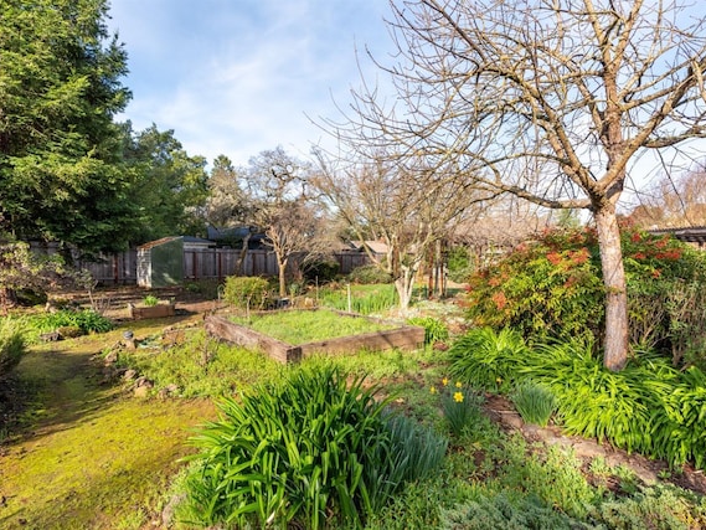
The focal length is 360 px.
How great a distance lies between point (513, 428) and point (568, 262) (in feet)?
6.76

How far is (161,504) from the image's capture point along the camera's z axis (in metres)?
2.33

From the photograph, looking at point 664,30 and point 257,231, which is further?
point 257,231

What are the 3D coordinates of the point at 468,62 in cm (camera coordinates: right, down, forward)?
(98, -171, 304)

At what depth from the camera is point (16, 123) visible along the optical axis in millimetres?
8157

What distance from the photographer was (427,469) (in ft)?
7.20

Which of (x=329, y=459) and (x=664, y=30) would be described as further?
(x=664, y=30)

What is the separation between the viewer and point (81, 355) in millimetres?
5825

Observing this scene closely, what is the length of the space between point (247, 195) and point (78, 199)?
17.2 feet

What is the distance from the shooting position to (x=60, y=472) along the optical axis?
2762 millimetres

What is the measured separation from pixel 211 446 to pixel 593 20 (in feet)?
13.3

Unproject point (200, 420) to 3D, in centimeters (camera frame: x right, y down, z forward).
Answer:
(-152, 155, 358)

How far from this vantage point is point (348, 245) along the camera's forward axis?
1853cm

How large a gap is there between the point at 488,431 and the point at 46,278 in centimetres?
887

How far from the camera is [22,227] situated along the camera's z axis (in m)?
8.84

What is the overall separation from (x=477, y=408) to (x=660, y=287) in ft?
8.44

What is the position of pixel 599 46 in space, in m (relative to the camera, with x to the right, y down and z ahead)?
(1.91, -1.69, 2.78)

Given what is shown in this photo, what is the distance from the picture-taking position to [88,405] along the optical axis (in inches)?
159

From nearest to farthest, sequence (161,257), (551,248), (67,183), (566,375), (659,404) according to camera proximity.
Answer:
(659,404) → (566,375) → (551,248) → (67,183) → (161,257)

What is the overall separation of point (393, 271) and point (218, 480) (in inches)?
274

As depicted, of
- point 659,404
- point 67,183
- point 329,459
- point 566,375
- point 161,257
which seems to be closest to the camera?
point 329,459

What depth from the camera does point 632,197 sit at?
3.56 metres

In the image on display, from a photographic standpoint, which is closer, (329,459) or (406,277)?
(329,459)
